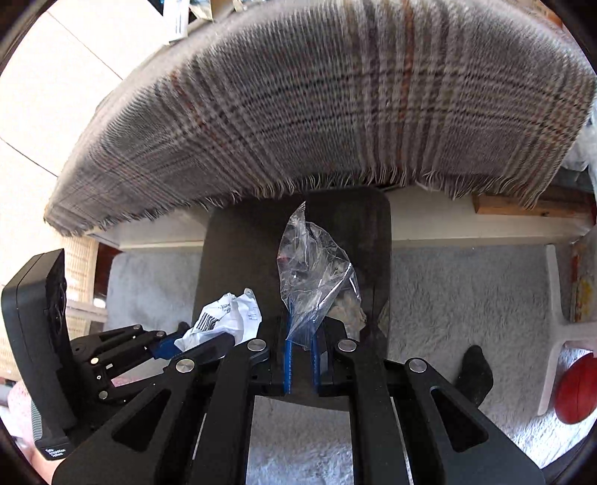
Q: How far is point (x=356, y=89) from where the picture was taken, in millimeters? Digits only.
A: 94
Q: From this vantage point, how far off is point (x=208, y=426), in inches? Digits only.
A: 1.6
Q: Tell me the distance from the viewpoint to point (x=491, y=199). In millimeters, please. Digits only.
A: 277
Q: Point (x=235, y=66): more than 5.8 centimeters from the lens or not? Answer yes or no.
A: Yes
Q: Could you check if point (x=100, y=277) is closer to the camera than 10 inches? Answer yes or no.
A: No
